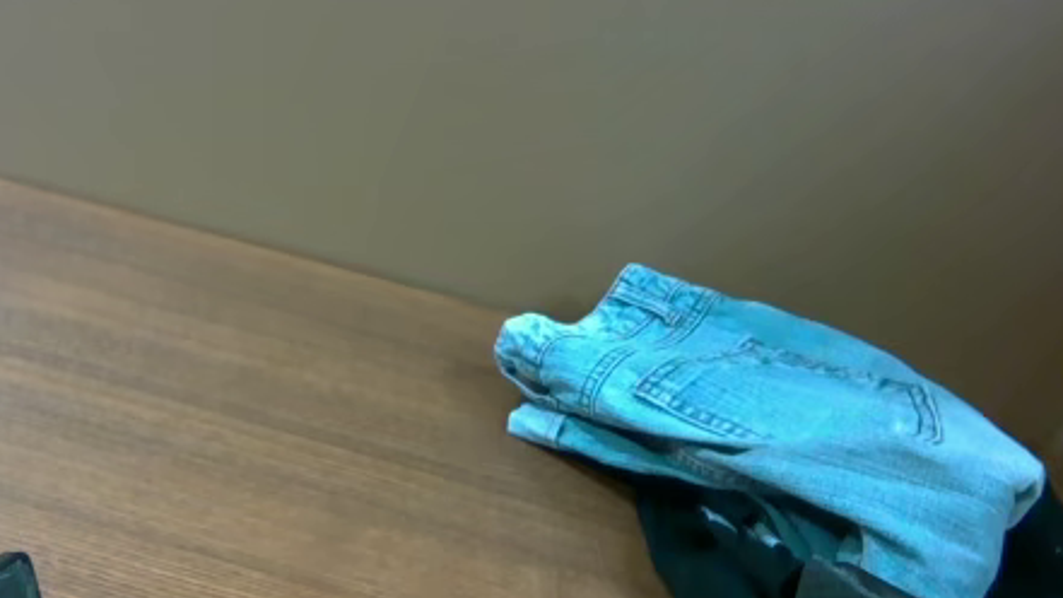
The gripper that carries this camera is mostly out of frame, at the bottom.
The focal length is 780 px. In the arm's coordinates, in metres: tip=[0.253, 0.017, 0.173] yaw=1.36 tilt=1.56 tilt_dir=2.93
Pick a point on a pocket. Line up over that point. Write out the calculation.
Pocket: at (758, 394)
Spot straight below the gripper: below the image
Gap right in the image ≈ 0.192 m
Gap up in the image ≈ 0.273 m
Image right, in the arm's axes = (cos(yaw), sin(yaw)) = (cos(1.36), sin(1.36)) = (0.209, 0.978)
Image up, in the arm's axes = (-sin(yaw), cos(yaw)) = (-0.978, 0.209)
Move = gap right · image right + gap up · image up = 0.192 · (0.209, 0.978) + 0.273 · (-0.978, 0.209) = (-0.227, 0.245) m
New position = tip + move = (0.253, 0.017) + (-0.227, 0.245) = (0.026, 0.262) m
Distance to move = √((-0.227)² + 0.245²) = 0.334 m
Lined up already (within 0.02 m)? 0.334 ≥ 0.02, so no
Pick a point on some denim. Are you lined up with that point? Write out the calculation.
Denim: at (692, 387)
Spot straight below the gripper: below the image
Gap right in the image ≈ 0.163 m
Gap up in the image ≈ 0.282 m
Image right, in the arm's axes = (cos(yaw), sin(yaw)) = (cos(1.36), sin(1.36)) = (0.209, 0.978)
Image up, in the arm's axes = (-sin(yaw), cos(yaw)) = (-0.978, 0.209)
Move = gap right · image right + gap up · image up = 0.163 · (0.209, 0.978) + 0.282 · (-0.978, 0.209) = (-0.242, 0.218) m
New position = tip + move = (0.253, 0.017) + (-0.242, 0.218) = (0.011, 0.235) m
Distance to move = √((-0.242)² + 0.218²) = 0.326 m
Lined up (within 0.02 m)? 0.326 ≥ 0.02, so no
